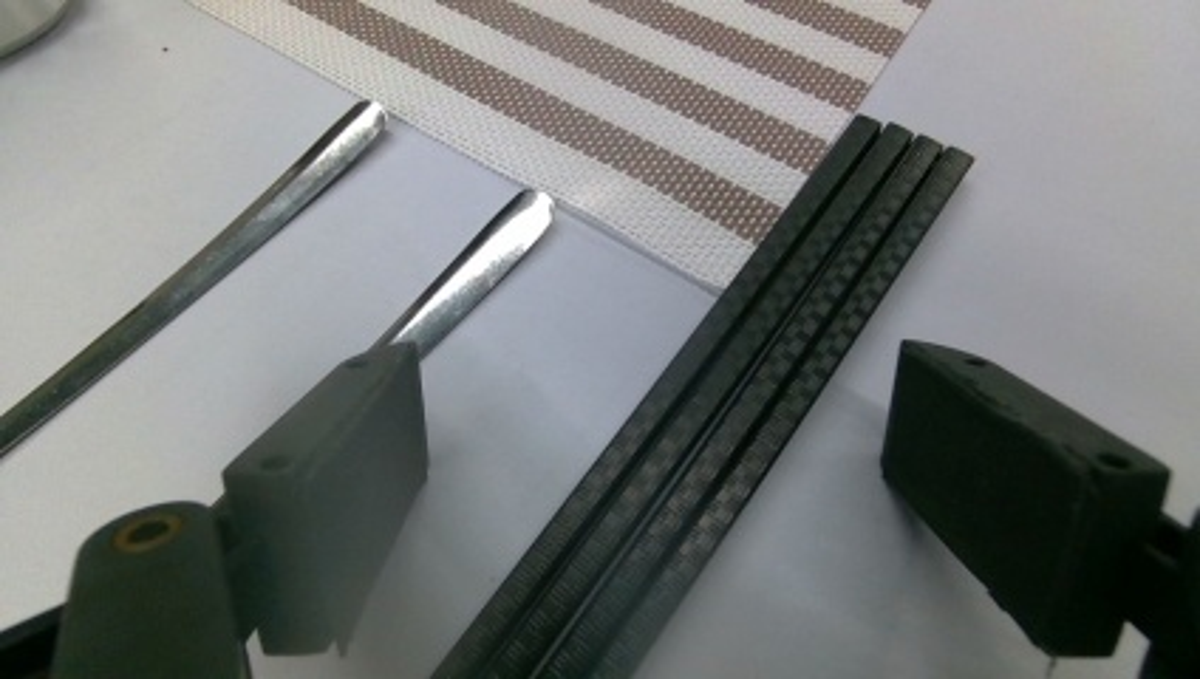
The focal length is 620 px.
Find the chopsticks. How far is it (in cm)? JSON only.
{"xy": [793, 270], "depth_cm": 11.4}
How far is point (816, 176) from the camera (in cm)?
12.5
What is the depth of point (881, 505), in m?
0.098
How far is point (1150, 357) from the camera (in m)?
0.109
